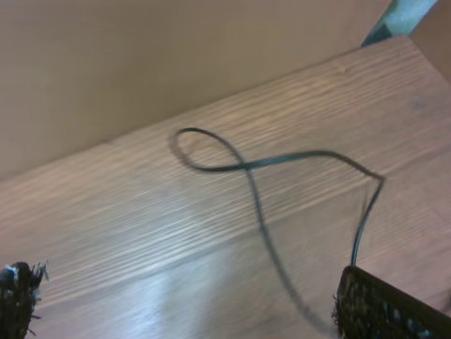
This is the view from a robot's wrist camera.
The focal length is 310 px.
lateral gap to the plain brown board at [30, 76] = 140 mm left
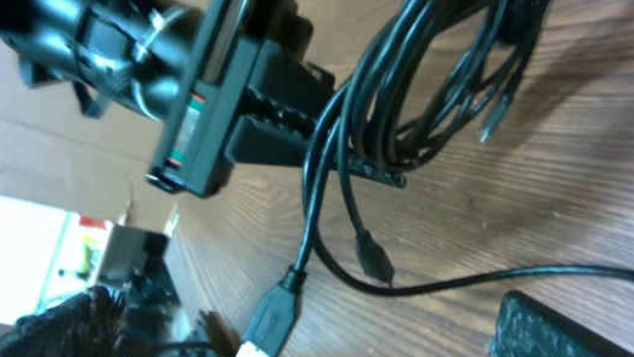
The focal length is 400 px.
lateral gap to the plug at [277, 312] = 15 mm left
